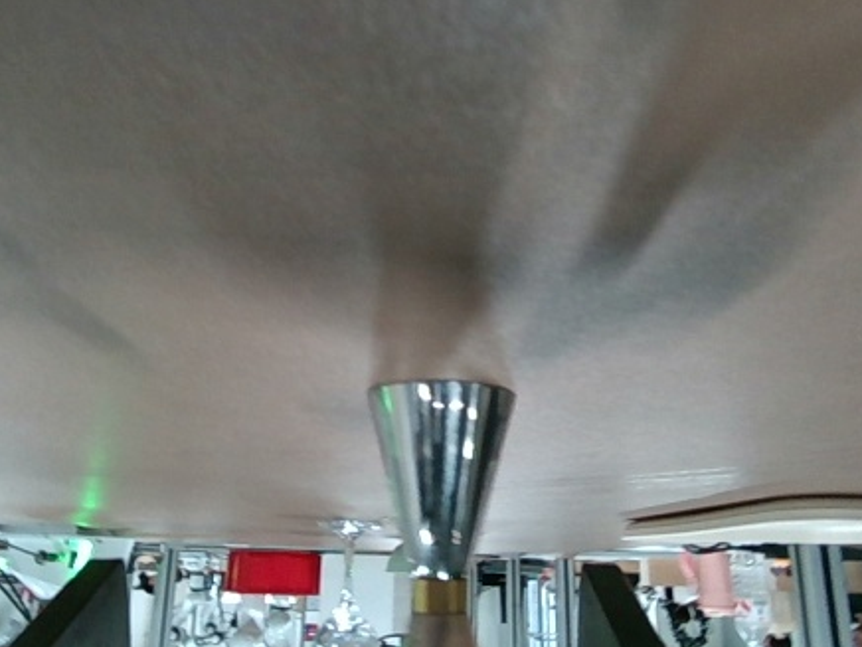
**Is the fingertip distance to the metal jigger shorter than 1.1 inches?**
Nope.

